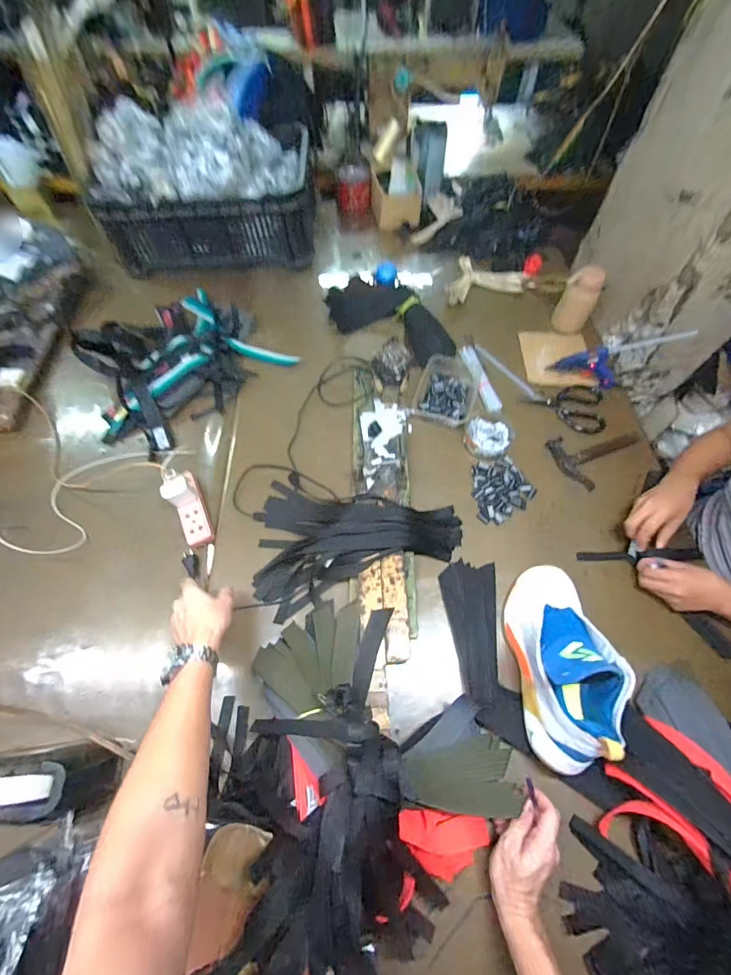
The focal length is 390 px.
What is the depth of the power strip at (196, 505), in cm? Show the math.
Endpoints: (183, 473), (205, 546)
Actual size ≈ 13.8 cm
Apparent size = √((205 - 183)² + (546 - 473)²) = 76 px
Depth = focal length · actual size / apparent size = 390 · 13.8 / 76 = 70.8 cm
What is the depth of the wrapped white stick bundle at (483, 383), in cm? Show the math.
Endpoints: (463, 346), (497, 414)
Actual size ≈ 16.8 cm
Apparent size = √((497 - 463)² + (414 - 346)²) = 76 px
Depth = focal length · actual size / apparent size = 390 · 16.8 / 76 = 86.2 cm
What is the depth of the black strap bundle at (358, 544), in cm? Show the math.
Endpoints: (260, 544), (461, 544)
Actual size ≈ 34.8 cm
Apparent size = 461 - 260 = 201 px
Depth = focal length · actual size / apparent size = 390 · 34.8 / 201 = 67.5 cm
